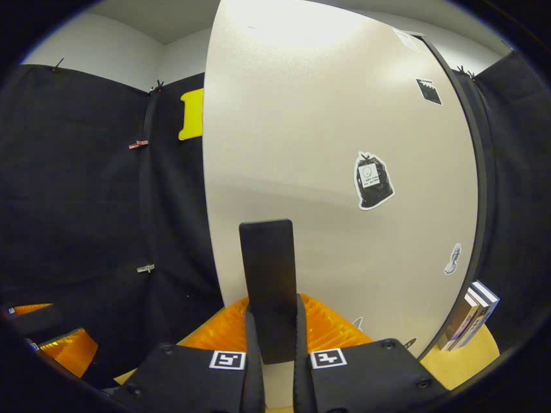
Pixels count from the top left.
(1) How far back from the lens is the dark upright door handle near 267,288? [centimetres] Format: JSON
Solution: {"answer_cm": 10.8}
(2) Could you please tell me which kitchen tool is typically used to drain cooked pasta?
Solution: A colander
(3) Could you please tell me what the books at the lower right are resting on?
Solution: On a yellow surface
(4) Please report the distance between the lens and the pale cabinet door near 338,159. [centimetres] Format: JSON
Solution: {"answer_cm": 14.3}
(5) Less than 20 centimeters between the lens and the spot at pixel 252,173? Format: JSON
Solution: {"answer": true}
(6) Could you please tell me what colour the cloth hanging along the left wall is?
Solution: The cloth hanging along the left wall is black.
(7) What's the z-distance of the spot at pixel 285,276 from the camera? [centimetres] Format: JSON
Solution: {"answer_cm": 10.8}
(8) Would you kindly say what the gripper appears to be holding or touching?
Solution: The gripper's fingers appear to be around a dark upright bar in front of the pale panel.
